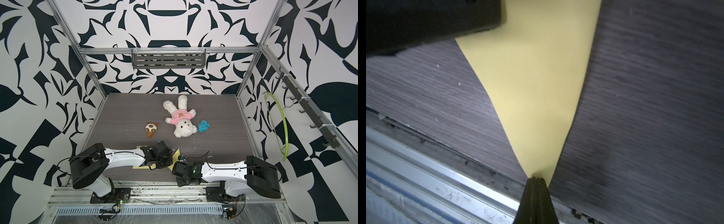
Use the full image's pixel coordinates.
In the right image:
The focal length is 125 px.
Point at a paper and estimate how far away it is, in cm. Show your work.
Location: (540, 97)
Opposite edges: (474, 71), (580, 94)
Size in pixels = √((580 - 474)² + (94 - 71)²) = 108 px
Real size ≈ 7.2 cm
Depth = focal length · real size / size in pixels = 125 · 7.2 / 108 = 8.3 cm
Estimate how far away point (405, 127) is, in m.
0.126
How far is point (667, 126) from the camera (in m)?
0.070
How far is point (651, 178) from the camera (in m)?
0.079
